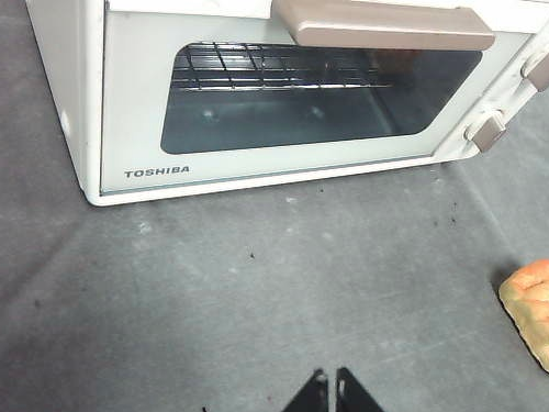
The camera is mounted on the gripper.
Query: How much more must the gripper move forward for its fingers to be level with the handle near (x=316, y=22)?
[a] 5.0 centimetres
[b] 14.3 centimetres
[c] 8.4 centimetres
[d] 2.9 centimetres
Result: [b] 14.3 centimetres
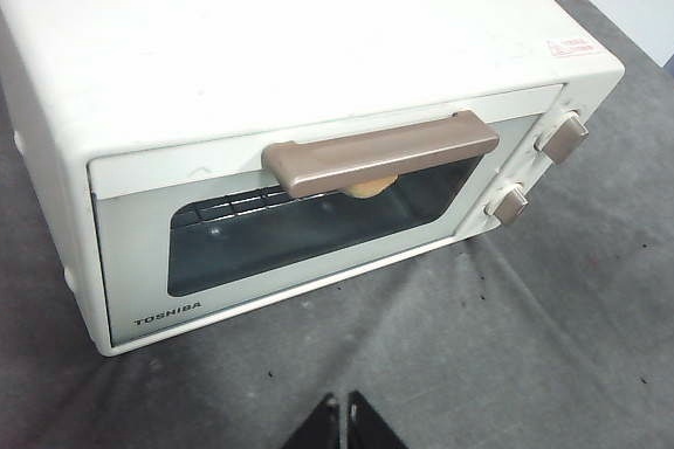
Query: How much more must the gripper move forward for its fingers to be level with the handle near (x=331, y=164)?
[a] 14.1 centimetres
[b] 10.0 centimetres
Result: [a] 14.1 centimetres
